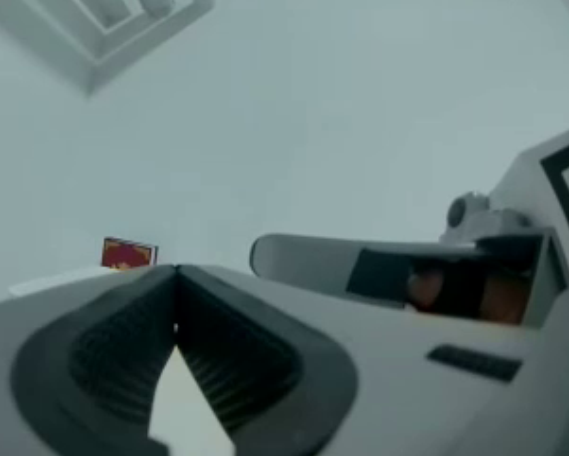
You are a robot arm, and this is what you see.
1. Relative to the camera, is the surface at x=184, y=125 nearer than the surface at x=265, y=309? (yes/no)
no
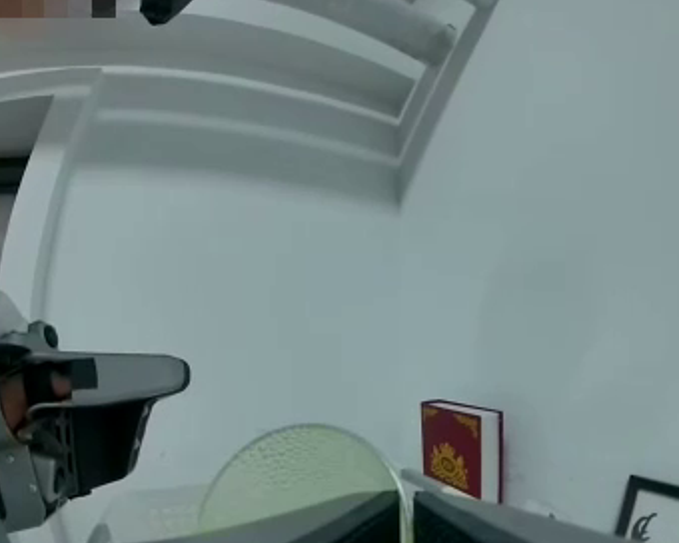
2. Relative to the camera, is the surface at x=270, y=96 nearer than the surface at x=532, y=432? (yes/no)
no
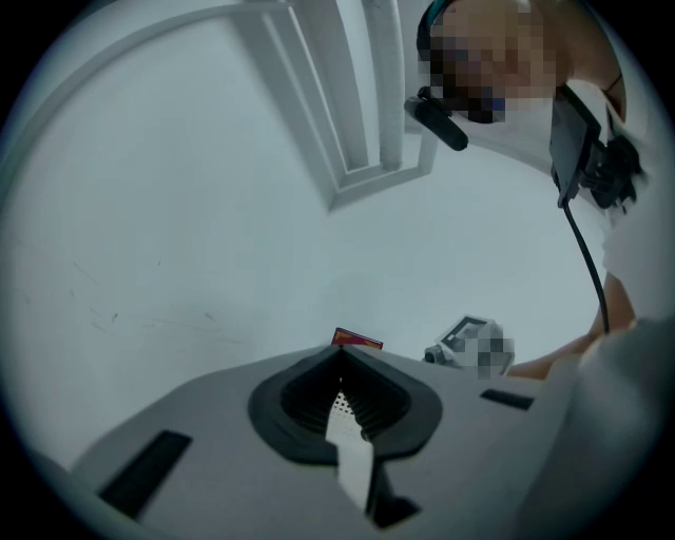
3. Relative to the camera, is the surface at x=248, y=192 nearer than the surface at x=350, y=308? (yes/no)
yes
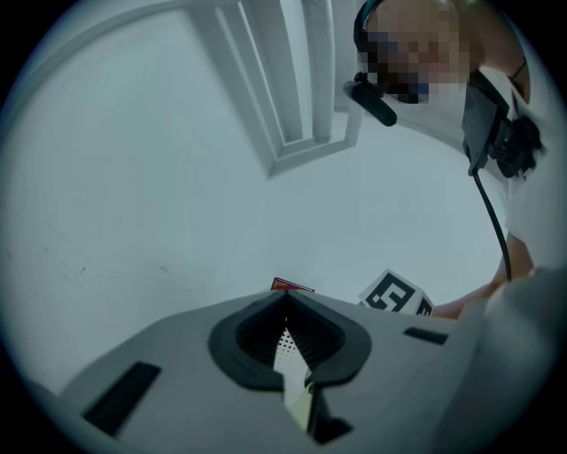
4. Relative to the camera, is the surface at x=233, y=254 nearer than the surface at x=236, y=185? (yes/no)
no
